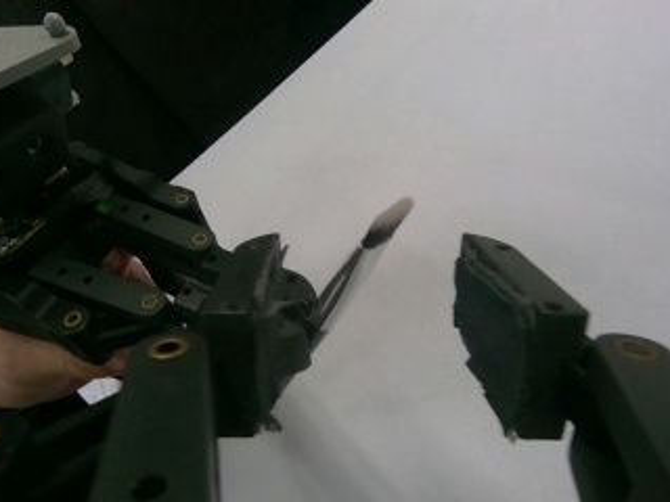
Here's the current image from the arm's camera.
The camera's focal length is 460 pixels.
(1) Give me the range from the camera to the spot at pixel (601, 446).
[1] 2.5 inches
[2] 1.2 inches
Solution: 1
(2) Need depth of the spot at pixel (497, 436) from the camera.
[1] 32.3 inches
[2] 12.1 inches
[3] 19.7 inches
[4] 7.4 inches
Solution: 4
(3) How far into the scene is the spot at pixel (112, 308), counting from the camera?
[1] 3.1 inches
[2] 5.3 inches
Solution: 2
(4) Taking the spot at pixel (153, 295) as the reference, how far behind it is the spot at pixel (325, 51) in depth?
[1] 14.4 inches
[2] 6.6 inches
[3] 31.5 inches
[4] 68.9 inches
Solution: 1
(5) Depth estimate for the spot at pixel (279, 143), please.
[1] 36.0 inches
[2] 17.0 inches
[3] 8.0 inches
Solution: 2
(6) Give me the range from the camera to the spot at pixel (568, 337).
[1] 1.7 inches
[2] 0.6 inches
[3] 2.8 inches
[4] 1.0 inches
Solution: 3
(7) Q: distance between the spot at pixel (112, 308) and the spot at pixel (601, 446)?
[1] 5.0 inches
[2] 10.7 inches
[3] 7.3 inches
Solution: 1
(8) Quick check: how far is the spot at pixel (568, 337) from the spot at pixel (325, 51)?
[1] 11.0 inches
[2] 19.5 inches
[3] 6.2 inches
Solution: 2
